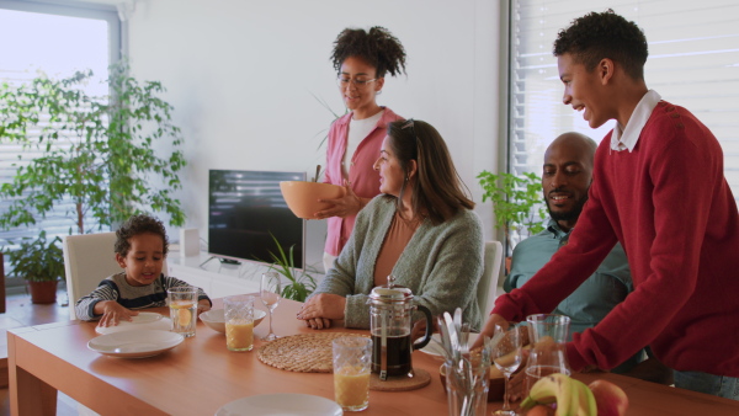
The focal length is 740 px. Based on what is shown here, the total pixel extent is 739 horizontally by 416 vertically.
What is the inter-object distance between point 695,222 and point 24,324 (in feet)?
15.2

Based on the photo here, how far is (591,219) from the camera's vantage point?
69.1 inches

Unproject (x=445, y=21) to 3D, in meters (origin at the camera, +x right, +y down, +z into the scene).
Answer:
(0.37, -0.91, 3.62)

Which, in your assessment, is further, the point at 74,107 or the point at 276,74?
the point at 74,107

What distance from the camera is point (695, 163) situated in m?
1.39

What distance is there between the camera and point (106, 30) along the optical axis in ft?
20.9

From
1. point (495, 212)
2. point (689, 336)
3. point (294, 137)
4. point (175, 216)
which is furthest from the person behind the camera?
point (175, 216)

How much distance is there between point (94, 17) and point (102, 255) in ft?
14.0

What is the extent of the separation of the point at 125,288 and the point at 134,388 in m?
0.82

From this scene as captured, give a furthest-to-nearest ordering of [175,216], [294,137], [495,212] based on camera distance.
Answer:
[175,216] > [294,137] > [495,212]

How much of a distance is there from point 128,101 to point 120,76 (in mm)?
316

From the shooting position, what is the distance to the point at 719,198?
4.91 feet

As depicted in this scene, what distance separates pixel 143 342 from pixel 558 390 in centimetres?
112

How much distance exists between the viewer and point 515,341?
1.32m

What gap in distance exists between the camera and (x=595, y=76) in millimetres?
1555

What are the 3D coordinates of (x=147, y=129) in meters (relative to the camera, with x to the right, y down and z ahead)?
(-1.81, -0.64, 6.02)

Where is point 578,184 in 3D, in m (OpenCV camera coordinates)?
(0.61, -0.07, 2.17)

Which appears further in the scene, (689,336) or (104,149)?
(104,149)

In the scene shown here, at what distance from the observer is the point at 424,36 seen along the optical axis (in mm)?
3719

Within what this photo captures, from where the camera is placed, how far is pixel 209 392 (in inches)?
58.2

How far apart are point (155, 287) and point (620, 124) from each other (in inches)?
58.7

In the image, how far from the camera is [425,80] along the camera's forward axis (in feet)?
12.2
